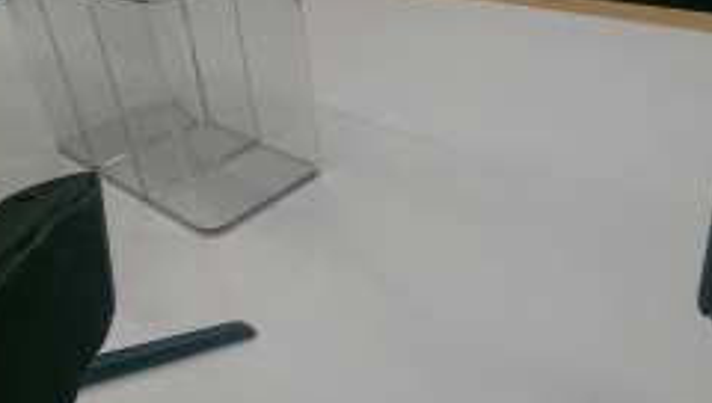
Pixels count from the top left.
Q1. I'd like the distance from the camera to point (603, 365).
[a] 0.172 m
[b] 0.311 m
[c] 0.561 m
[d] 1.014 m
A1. a

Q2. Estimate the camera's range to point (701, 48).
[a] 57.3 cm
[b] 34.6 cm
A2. b

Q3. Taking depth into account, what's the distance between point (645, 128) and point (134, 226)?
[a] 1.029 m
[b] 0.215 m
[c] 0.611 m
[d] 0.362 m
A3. b

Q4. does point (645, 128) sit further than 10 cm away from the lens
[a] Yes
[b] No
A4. a

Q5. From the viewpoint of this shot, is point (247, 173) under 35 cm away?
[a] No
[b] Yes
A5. b

